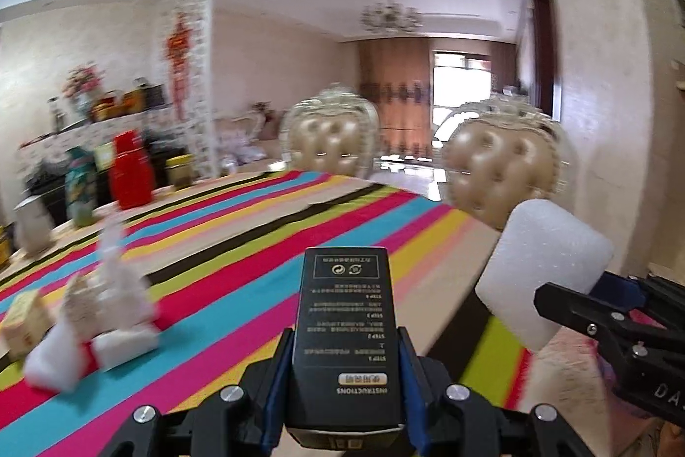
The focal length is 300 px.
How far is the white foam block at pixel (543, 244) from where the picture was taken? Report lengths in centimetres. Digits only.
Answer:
12.9
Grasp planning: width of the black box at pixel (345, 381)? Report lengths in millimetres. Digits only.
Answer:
37
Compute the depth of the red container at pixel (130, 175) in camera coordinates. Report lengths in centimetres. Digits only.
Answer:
69.9
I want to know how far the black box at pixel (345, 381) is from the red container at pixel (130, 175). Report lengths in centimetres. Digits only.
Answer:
92.6
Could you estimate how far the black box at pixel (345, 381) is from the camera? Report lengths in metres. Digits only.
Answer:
0.096
